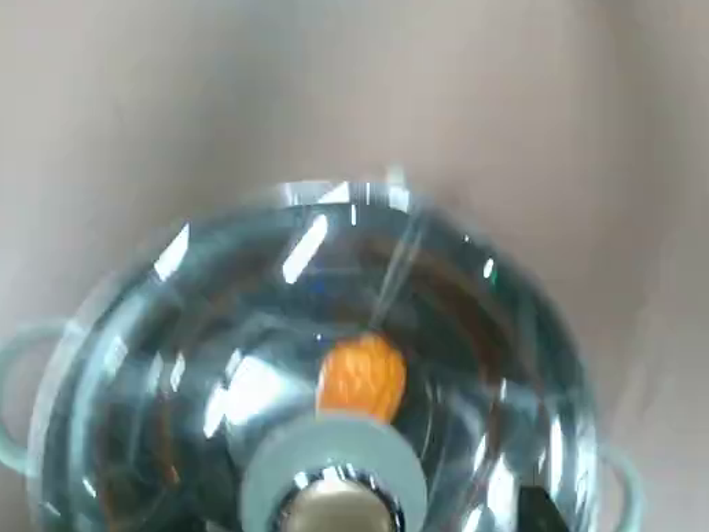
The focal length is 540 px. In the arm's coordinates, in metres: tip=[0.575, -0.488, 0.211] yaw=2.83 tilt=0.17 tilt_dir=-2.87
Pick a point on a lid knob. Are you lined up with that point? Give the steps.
Lid knob: at (334, 531)
Going straight down, the gripper lands at: (360, 475)
Gap right in the picture ≈ -0.008 m
Gap up in the picture ≈ -0.017 m
Picture right, in the arm's axes = (cos(yaw), sin(yaw)) = (cos(2.83), sin(2.83)) = (-0.952, 0.307)
Picture up, in the arm's axes = (-sin(yaw), cos(yaw)) = (-0.307, -0.952)
Move = gap right · picture right + gap up · picture up = -0.008 · (-0.952, 0.307) + (-0.017) · (-0.307, -0.952) = (0.013, 0.014) m
Goal = tip + move = (0.575, -0.488) + (0.013, 0.014) = (0.588, -0.474) m
Length of the move = √(0.013² + 0.014²) = 0.019 m
Lined up (within 0.02 m)? 0.019 < 0.02, so yes
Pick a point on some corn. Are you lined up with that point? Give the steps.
Corn: at (357, 374)
Going straight down, the gripper lands at: (360, 475)
Gap right in the picture ≈ 0.005 m
Gap up in the picture ≈ 0.020 m
Picture right, in the arm's axes = (cos(yaw), sin(yaw)) = (cos(2.83), sin(2.83)) = (-0.952, 0.307)
Picture up, in the arm's axes = (-sin(yaw), cos(yaw)) = (-0.307, -0.952)
Move = gap right · picture right + gap up · picture up = 0.005 · (-0.952, 0.307) + 0.020 · (-0.307, -0.952) = (-0.011, -0.018) m
Goal = tip + move = (0.575, -0.488) + (-0.011, -0.018) = (0.564, -0.506) m
Length of the move = √((-0.011)² + (-0.018)²) = 0.021 m
Lined up (within 0.02 m)? 0.021 ≥ 0.02, so no
